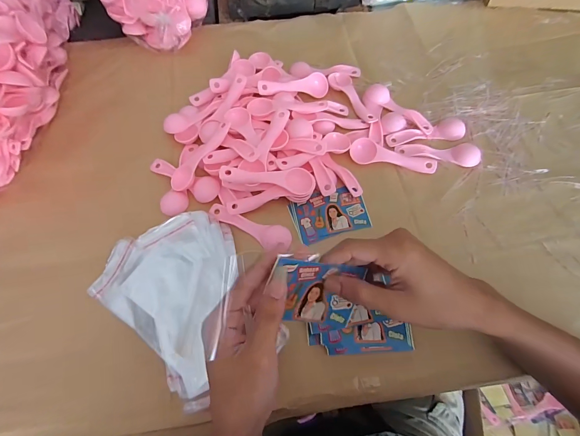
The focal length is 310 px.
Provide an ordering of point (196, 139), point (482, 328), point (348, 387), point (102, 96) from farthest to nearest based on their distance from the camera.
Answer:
point (102, 96) → point (196, 139) → point (348, 387) → point (482, 328)

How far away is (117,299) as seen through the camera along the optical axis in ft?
1.125

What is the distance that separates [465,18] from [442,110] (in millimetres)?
242

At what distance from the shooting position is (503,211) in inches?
15.27

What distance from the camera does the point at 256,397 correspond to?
221mm

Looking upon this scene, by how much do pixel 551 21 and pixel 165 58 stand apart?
67.1 centimetres

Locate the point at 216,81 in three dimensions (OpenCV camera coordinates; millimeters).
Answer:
(-108, -201, 457)

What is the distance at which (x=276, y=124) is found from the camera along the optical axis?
0.404 m

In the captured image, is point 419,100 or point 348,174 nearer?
point 348,174

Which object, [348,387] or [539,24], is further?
[539,24]

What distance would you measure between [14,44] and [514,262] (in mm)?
653

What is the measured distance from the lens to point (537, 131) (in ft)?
1.440

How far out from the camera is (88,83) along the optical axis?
50.6cm

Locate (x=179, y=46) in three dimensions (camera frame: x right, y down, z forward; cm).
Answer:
(-18.8, -29.1, 52.5)

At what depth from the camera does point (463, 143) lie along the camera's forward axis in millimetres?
429

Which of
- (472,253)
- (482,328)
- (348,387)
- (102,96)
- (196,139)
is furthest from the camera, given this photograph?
(102,96)

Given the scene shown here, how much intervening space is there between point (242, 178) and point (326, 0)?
0.414 metres

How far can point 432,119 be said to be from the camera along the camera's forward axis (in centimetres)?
44.4

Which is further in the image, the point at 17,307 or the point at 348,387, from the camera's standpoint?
the point at 17,307

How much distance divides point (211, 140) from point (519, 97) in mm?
451

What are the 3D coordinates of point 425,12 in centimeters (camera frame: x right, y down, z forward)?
(24.0, -36.5, 55.0)

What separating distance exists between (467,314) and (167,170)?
390 millimetres

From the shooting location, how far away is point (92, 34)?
1.895 feet
